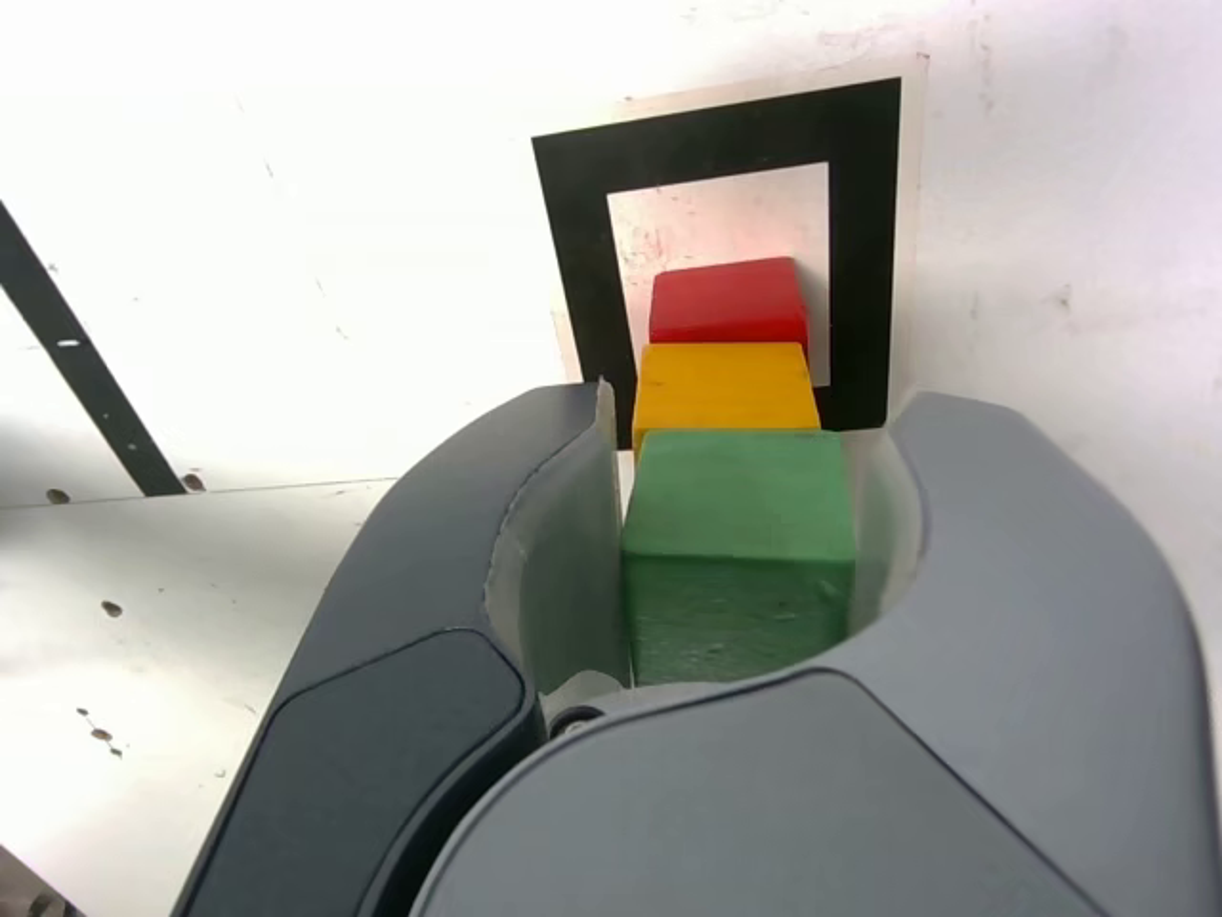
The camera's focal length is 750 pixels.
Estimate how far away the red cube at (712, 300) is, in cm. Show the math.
Physical size: about 4.2 cm
Edges: (654, 297), (805, 305)
Size in pixels = sqrt((805 - 654)^2 + (305 - 297)^2) = 151 px
Depth = focal length * physical size / size in pixels = 750 * 4.2 / 151 = 20.9 cm
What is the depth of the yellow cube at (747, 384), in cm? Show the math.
Physical size: about 4.1 cm
Edges: (636, 401), (808, 375)
Size in pixels = sqrt((808 - 636)^2 + (401 - 375)^2) = 174 px
Depth = focal length * physical size / size in pixels = 750 * 4.1 / 174 = 17.7 cm
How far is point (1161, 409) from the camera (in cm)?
23.2
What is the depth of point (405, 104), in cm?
20.2
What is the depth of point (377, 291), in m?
0.236
